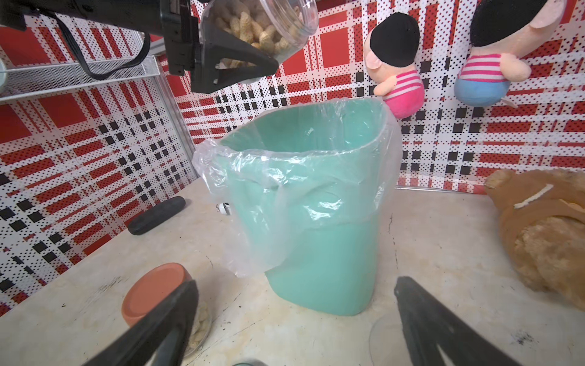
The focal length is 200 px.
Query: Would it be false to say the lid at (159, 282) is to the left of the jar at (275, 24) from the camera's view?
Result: no
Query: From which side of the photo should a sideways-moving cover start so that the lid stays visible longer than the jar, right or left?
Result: right
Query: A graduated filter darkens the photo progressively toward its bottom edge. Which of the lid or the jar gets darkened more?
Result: the lid
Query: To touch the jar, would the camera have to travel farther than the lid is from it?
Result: no
